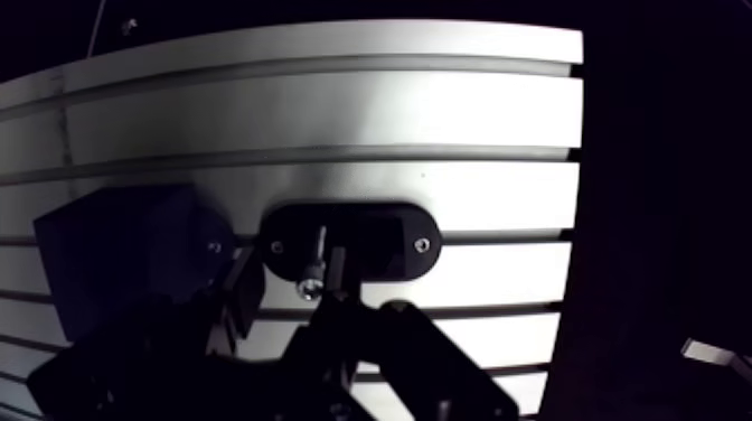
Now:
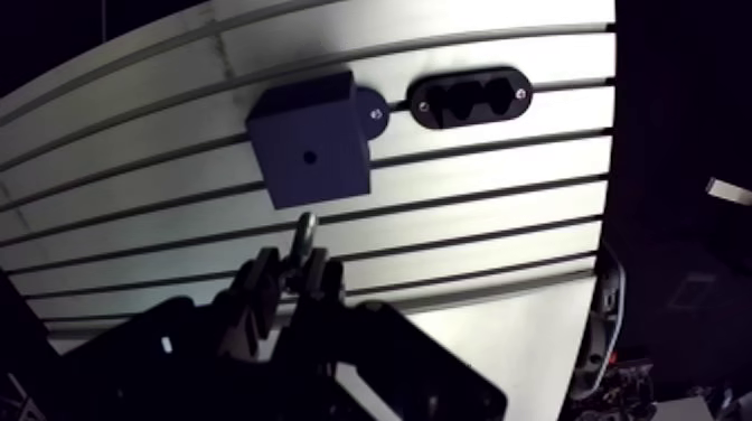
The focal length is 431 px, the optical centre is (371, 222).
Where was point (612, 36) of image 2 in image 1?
[574, 167]
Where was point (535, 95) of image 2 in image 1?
[446, 249]
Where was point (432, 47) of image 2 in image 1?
[304, 164]
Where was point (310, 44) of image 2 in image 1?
[151, 138]
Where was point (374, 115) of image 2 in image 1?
[211, 248]
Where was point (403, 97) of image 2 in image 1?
[256, 230]
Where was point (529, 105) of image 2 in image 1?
[436, 263]
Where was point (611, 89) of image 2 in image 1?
[566, 246]
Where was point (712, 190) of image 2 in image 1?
[687, 352]
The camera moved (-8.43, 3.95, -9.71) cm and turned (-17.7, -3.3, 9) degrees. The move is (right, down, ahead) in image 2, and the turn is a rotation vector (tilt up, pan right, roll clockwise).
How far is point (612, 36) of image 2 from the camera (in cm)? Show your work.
In image 1: (574, 167)
Lens distortion: too large to triangulate
Depth ≈ 30.1 cm
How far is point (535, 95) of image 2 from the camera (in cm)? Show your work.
In image 1: (446, 249)
Lens distortion: too large to triangulate
Depth ≈ 33.7 cm
